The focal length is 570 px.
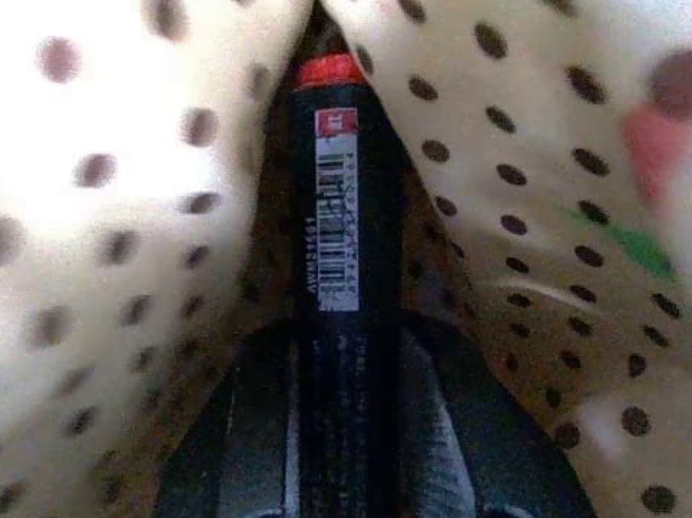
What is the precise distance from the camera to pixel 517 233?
0.083m

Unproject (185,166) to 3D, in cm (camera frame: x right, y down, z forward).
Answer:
(-1.9, -1.1, 6.8)

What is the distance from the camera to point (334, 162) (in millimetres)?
78

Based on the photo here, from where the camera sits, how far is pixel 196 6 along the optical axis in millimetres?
61

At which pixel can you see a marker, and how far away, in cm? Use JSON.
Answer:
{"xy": [334, 302], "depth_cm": 8.2}

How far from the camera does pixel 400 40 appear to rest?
6.7 cm

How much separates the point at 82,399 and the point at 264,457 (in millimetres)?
25

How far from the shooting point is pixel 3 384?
5.7cm

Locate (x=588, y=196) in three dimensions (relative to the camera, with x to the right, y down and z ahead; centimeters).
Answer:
(2.8, -0.7, 6.7)

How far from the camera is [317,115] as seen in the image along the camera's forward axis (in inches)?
3.06

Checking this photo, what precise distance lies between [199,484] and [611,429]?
0.058m

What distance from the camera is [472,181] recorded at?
0.263 ft

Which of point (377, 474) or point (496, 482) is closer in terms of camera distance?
point (496, 482)

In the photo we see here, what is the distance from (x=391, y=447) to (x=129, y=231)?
0.052 meters

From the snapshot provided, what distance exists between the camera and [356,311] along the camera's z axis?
0.083 meters

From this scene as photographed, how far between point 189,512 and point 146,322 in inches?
1.07

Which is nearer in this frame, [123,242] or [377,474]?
[123,242]
